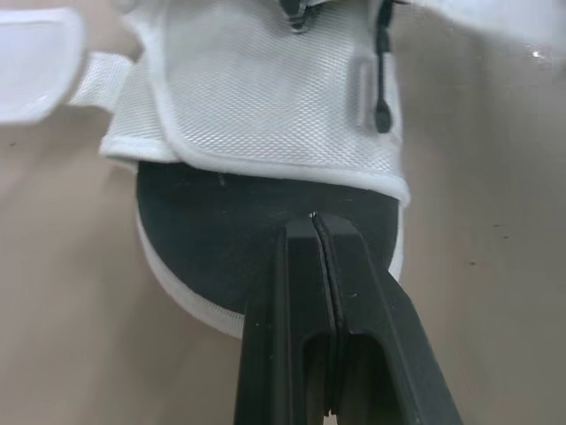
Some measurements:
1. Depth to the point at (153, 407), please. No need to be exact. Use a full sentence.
In camera coordinates, the point at (153, 407) has a depth of 9 centimeters.
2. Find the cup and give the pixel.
I don't see any cup in this image.
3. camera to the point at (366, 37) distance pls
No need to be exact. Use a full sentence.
In camera coordinates, the point at (366, 37) has a depth of 11 centimeters.
